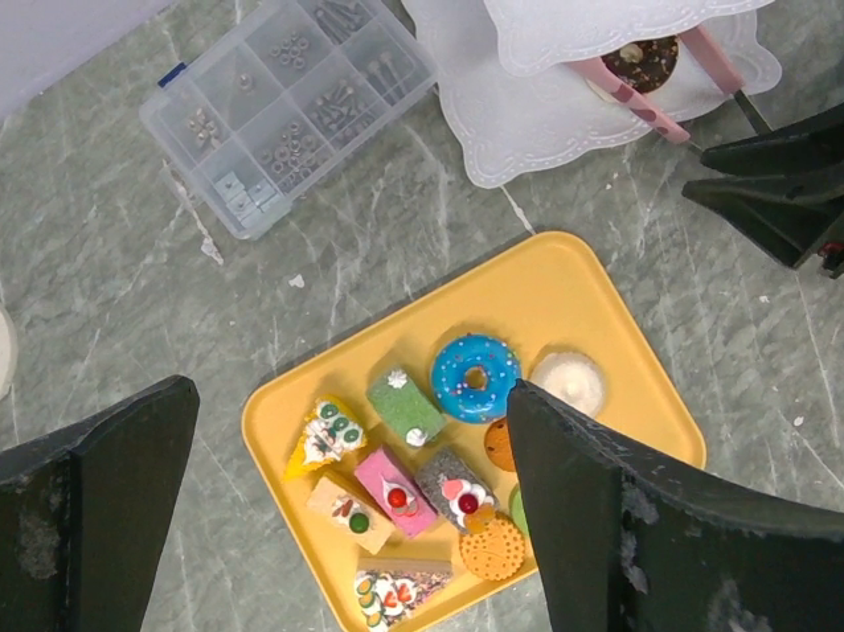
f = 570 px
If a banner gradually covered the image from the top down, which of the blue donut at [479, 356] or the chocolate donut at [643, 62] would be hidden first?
the chocolate donut
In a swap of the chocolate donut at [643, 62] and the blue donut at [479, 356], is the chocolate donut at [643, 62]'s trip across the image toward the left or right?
left
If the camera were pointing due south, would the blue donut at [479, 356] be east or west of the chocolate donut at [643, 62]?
east
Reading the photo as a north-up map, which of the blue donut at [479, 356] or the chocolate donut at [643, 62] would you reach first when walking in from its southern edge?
the blue donut
